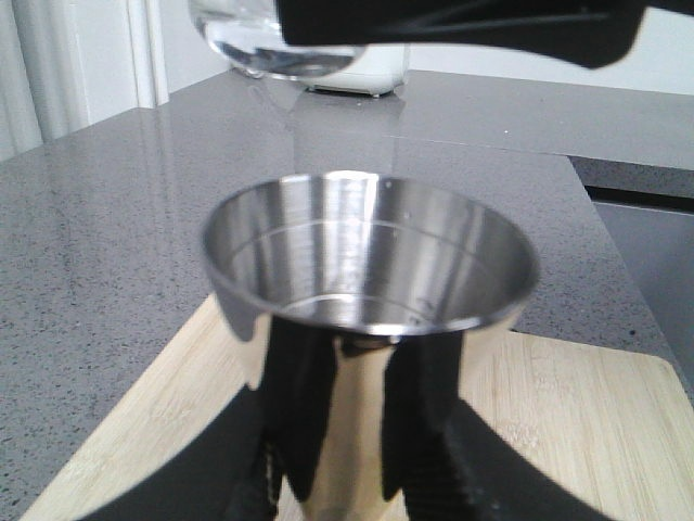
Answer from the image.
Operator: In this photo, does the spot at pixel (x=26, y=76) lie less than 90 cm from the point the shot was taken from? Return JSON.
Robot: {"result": true}
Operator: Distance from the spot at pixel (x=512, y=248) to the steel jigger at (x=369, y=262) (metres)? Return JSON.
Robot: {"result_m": 0.039}
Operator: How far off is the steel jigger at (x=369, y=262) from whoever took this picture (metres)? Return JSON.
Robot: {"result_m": 0.129}
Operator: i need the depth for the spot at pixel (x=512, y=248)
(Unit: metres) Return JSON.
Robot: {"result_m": 0.100}
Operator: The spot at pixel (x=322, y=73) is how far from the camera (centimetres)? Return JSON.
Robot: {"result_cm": 13.1}
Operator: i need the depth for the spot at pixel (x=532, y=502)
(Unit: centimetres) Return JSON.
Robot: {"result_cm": 6.4}
